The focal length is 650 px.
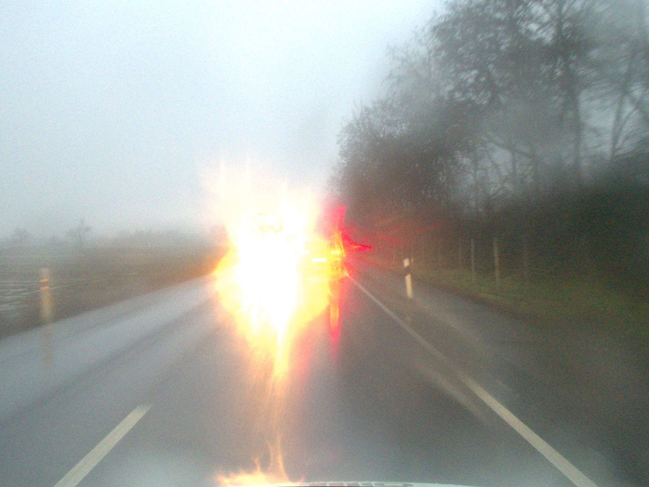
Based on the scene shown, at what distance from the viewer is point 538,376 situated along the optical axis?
26.3ft

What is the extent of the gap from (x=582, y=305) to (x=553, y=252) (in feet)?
14.5

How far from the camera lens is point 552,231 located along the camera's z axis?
2049 cm

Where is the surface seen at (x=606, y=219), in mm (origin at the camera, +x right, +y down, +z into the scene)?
(7213, -586, 16731)

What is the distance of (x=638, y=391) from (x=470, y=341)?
319cm

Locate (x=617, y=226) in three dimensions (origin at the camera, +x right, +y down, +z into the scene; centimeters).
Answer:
(738, -40, 1648)

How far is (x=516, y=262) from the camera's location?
2418 centimetres

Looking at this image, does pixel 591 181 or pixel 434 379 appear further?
pixel 591 181

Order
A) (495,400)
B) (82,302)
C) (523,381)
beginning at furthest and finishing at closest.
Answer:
1. (82,302)
2. (523,381)
3. (495,400)

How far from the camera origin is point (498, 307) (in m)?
17.7

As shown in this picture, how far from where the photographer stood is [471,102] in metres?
23.4

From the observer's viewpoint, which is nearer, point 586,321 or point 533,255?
point 586,321

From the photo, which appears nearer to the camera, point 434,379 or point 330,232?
point 434,379

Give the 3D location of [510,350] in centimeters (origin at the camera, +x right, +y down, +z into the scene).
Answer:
(291, 159, 1025)

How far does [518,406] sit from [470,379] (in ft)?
4.35

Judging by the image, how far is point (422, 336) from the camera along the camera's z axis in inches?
422

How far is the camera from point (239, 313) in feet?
46.8

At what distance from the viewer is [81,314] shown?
14799 millimetres

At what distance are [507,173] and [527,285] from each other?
26.0 feet

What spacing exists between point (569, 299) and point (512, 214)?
9604mm

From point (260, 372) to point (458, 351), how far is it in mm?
2783

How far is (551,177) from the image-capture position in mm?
22158

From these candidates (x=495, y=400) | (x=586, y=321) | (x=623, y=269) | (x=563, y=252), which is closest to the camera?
(x=495, y=400)
